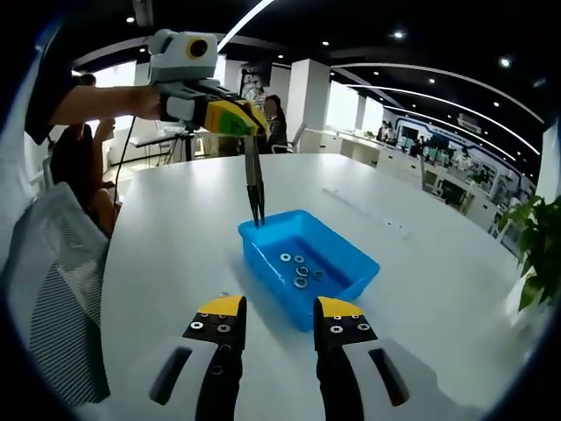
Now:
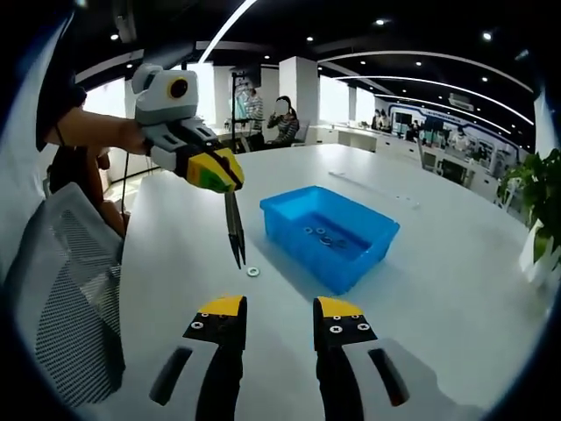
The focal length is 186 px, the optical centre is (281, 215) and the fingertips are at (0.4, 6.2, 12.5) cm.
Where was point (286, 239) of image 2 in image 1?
[259, 268]
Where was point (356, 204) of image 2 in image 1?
[339, 238]
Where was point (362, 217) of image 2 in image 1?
[344, 252]
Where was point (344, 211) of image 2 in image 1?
[326, 242]
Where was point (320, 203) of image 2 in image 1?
[303, 228]
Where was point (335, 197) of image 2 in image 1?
[319, 226]
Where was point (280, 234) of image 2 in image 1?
[256, 261]
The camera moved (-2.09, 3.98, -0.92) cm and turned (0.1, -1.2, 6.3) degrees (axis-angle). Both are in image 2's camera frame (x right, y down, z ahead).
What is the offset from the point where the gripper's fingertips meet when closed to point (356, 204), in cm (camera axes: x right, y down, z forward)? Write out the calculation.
In image 1: (339, 238)
Lens distortion: small
Without the rotation = (339, 238) rotated by (-0.1, 1.2, -6.3) degrees = (346, 232)
Shift in y = 232 - 204 = 28 px
Pixels from centre = 232 - 215 = 17 px
Depth = (focal length · move down - pixels from centre · move ahead) / shift = (186 · 3.98 - 17 · (-0.92)) / 28 = (740.28 - (-15.64)) / 28 = 755.92 / 28 = 27.0 cm
Right of the camera ≈ 11.6 cm
Down from the camera ≈ -1.6 cm
From the fingertips = (right, down, depth) - fingertips = (11.6, -1.6, 27.0) - (0.4, 6.2, 12.5) = (11.2, -7.8, 14.5) cm
Between the fingers? no
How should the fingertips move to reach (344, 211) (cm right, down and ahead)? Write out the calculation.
In image 1: (326, 242)
Lens distortion: small
Without the rotation = (326, 242) rotated by (-0.1, 1.2, -6.3) degrees = (333, 237)
Shift in y = 237 - 211 = 26 px
Pixels from centre = 237 - 215 = 22 px
Depth = (focal length · move down - pixels from centre · move ahead) / shift = (186 · 3.98 - 22 · (-0.92)) / 26 = (740.28 - (-20.24)) / 26 = 760.52 / 26 = 29.3 cm
Right of the camera ≈ 10.3 cm
Down from the camera ≈ -0.6 cm
From the fingertips = (right, down, depth) - fingertips = (10.3, -0.6, 29.3) - (0.4, 6.2, 12.5) = (9.9, -6.8, 16.8) cm
Between the fingers? no
